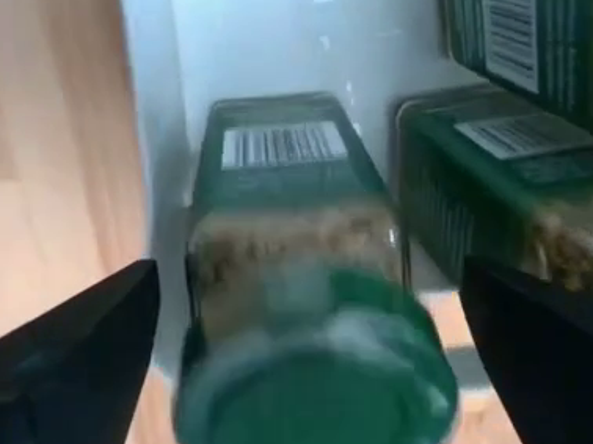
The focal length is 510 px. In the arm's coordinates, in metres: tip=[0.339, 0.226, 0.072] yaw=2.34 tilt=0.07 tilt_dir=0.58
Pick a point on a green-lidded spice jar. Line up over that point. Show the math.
Green-lidded spice jar: pixel (317, 394)
Going straight down, the gripper lands at: (313, 283)
Gap right in the picture ~ -0.001 m
Gap up in the picture ~ 0.004 m
Picture right, in the arm's axes = (cos(yaw), sin(yaw)) = (cos(2.34), sin(2.34)) = (-0.696, 0.718)
Picture up, in the arm's axes = (-sin(yaw), cos(yaw)) = (-0.718, -0.696)
Move = gap right * picture right + gap up * picture up = -0.001 * (-0.696, 0.718) + 0.004 * (-0.718, -0.696) = (-0.002, -0.004) m
Goal = tip + move = (0.339, 0.226) + (-0.002, -0.004) = (0.337, 0.222) m
Distance to move = sqrt((-0.002)**2 + (-0.004)**2) = 0.004 m
Already lined up (within 0.02 m)? 0.004 < 0.02, so yes
